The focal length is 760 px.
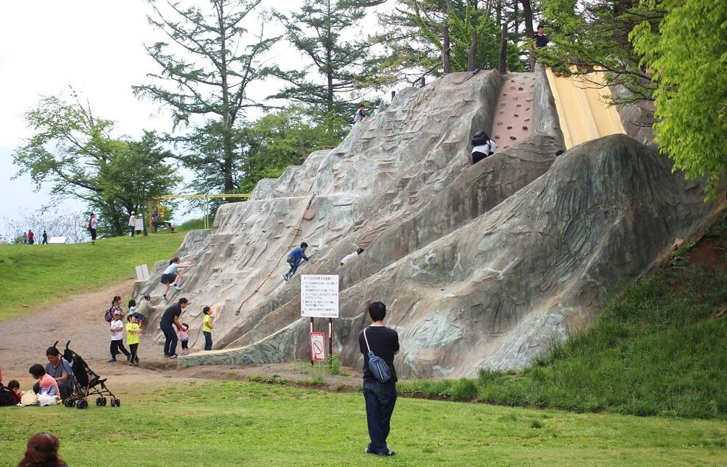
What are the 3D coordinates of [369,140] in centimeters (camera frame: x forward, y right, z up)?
(3469, 25, 421)

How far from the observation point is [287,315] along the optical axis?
23.4 meters

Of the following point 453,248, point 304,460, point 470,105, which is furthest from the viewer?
point 470,105

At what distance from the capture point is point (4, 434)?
11.6 m

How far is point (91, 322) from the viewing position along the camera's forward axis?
3269cm

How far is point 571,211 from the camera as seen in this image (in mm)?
18933

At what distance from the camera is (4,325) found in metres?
31.1

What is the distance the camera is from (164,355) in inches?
945

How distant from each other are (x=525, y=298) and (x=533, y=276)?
2.06ft

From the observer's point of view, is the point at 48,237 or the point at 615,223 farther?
the point at 48,237

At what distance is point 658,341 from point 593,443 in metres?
4.89

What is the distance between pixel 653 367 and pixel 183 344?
48.2ft

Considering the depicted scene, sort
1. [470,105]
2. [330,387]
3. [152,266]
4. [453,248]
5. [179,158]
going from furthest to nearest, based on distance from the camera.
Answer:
1. [179,158]
2. [152,266]
3. [470,105]
4. [453,248]
5. [330,387]

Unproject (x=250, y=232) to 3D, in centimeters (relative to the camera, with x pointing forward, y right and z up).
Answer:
(3443, -510, 7)

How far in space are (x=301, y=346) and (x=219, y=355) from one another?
2363 millimetres

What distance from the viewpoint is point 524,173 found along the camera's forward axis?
22903 mm

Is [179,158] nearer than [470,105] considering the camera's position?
No

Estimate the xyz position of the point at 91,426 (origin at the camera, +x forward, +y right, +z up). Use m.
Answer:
(12.20, -4.34, -3.07)

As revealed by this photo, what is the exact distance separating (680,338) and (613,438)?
459cm

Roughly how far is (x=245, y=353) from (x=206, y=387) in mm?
3708

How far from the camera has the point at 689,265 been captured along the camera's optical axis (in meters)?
17.4

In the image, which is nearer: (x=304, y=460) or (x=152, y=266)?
(x=304, y=460)

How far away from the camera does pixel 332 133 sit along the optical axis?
51.9 m
